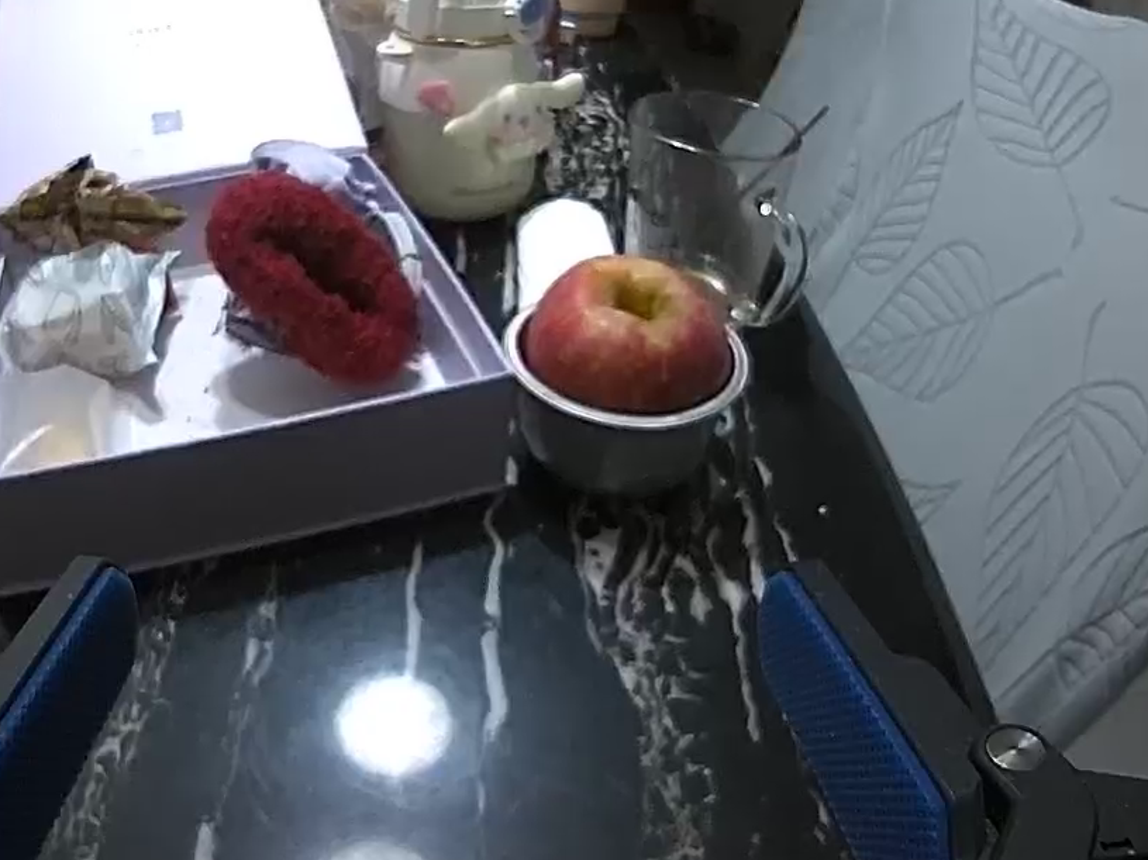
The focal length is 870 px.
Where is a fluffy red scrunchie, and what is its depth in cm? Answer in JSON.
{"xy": [309, 277], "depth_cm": 36.3}
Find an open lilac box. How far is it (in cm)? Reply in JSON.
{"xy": [214, 510], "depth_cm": 30.7}
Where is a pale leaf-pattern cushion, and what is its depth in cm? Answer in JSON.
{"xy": [1102, 320], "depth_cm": 34.9}
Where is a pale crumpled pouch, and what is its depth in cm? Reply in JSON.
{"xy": [88, 320], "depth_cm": 37.0}
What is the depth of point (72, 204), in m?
0.402
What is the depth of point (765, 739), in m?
0.251
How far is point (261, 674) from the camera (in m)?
0.275
